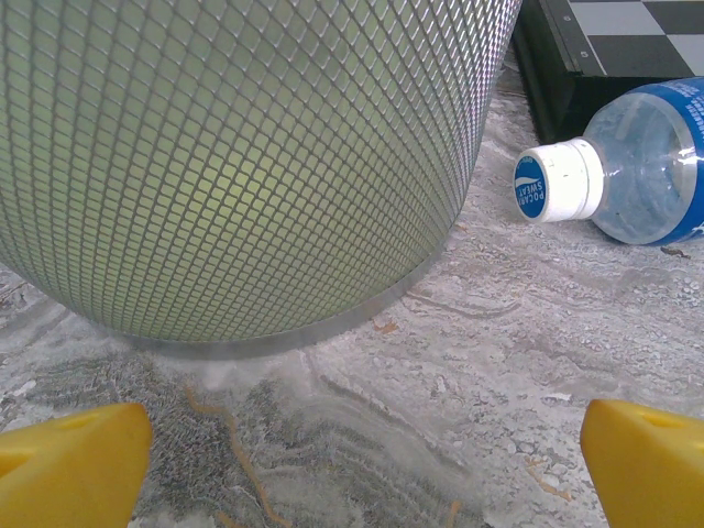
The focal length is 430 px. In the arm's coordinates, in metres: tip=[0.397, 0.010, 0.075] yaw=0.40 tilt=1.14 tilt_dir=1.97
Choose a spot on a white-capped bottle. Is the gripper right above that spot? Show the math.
White-capped bottle: at (633, 165)
Where the gripper would land: (366, 489)
Gap right in the picture ≈ 0.096 m
Gap up in the picture ≈ 0.092 m
Picture right, in the arm's axes = (cos(yaw), sin(yaw)) = (cos(0.40), sin(0.40)) = (0.921, 0.389)
Picture up, in the arm's axes = (-sin(yaw), cos(yaw)) = (-0.389, 0.921)
Move = gap right · picture right + gap up · picture up = 0.096 · (0.921, 0.389) + 0.092 · (-0.389, 0.921) = (0.053, 0.122) m
Target = tip + move = (0.397, 0.010) + (0.053, 0.122) = (0.450, 0.132) m
Length of the move = √(0.053² + 0.122²) = 0.133 m
Lined up (within 0.02 m)? 0.133 ≥ 0.02, so no
